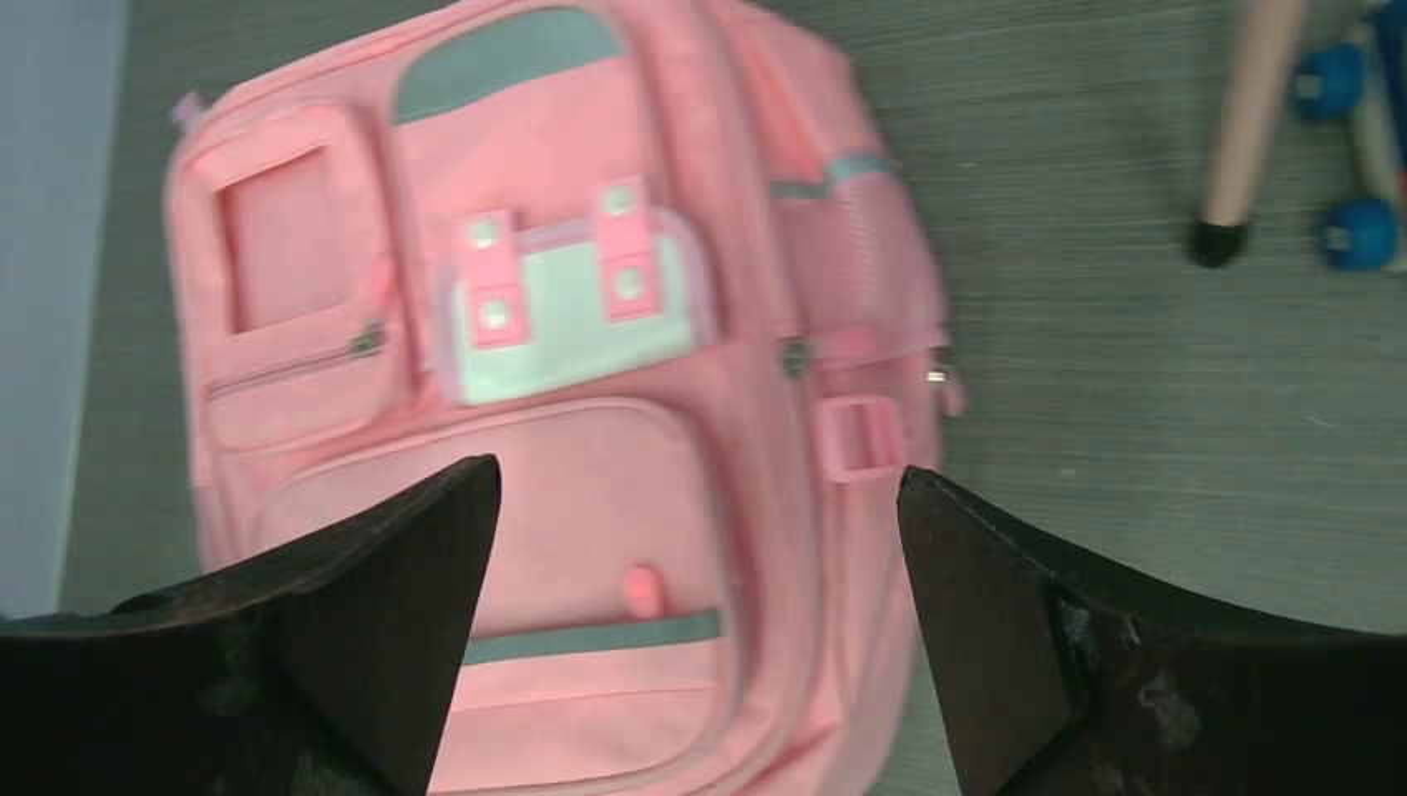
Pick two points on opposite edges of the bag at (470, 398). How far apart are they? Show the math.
Actual span ≈ 36.5 cm
Opposite edges: (186, 398), (964, 398)
Span in the image = 964 − 186 = 778 px
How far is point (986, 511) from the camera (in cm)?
11.5
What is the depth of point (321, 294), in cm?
32.4
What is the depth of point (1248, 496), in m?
0.295
